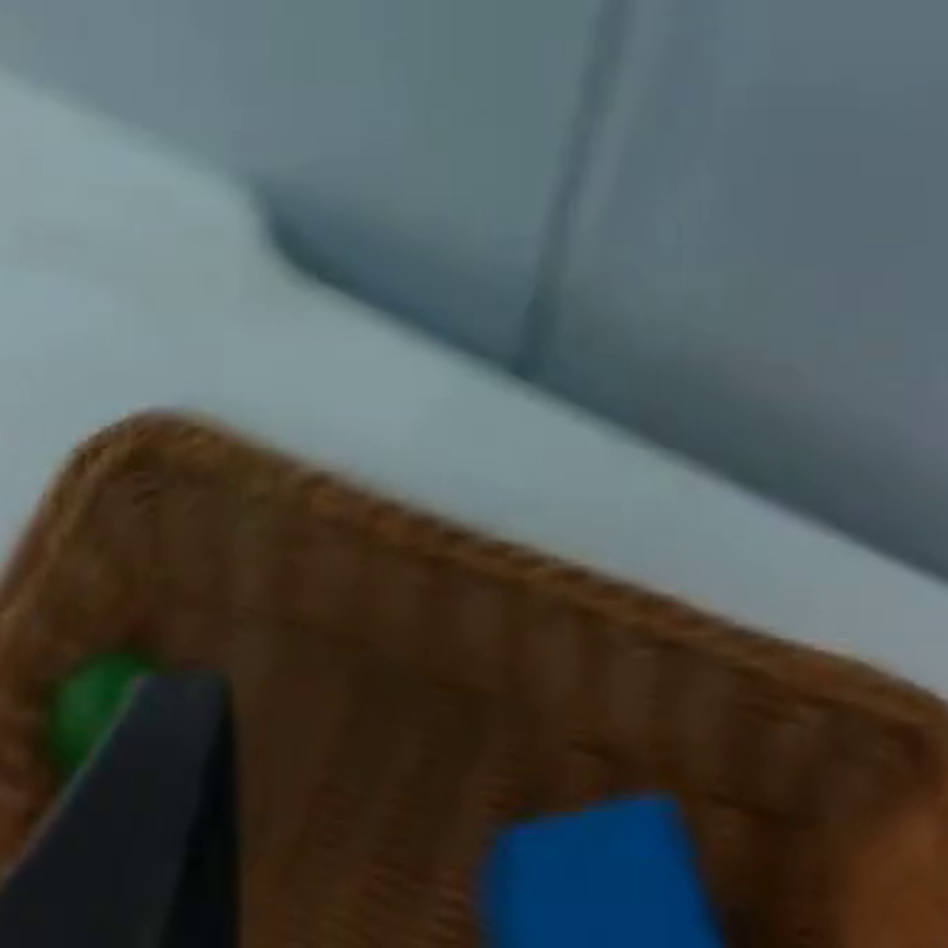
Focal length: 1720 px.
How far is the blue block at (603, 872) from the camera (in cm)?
46.0
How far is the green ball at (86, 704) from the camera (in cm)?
49.3
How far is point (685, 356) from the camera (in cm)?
64.2
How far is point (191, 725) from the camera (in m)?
0.103
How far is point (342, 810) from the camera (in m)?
0.534
